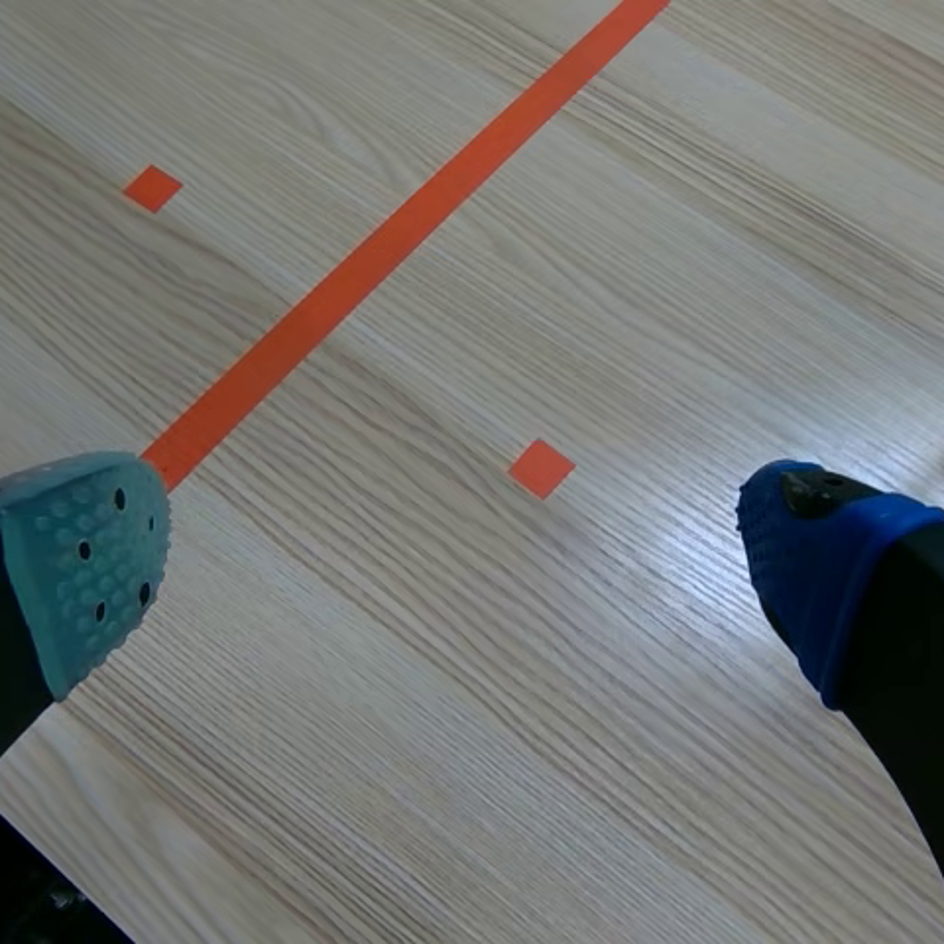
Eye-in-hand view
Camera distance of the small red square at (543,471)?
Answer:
Approx. 0.317 m
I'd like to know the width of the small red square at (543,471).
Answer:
Approx. 0.020 m
